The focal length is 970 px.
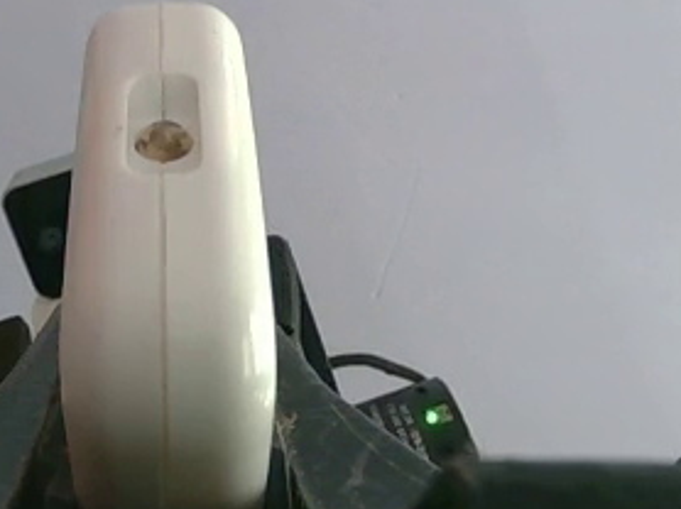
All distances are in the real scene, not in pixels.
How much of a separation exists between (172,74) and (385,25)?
0.720 m

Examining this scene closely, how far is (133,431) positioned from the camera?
0.079 metres

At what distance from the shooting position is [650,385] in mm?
829

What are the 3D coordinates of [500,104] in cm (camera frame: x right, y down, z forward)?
(12.7, -12.3, 80.7)

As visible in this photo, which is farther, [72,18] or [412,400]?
[72,18]

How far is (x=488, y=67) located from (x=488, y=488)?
790mm

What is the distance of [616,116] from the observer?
32.08 inches

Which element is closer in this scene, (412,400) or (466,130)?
(412,400)

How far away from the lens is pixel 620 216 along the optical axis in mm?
820

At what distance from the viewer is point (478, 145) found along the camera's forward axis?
0.807 m

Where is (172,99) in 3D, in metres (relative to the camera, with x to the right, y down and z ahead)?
(-0.017, -0.016, 0.096)

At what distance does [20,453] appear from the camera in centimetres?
8.7

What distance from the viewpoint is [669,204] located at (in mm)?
823

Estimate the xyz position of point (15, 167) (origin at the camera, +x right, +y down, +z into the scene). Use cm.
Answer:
(-27.2, -7.3, 77.5)

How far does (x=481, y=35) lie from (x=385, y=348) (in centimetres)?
26.8

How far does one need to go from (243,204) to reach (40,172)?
0.782 feet

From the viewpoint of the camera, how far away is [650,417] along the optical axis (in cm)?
83.0

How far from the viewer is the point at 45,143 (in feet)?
2.547

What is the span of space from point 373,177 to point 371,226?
4.0 centimetres
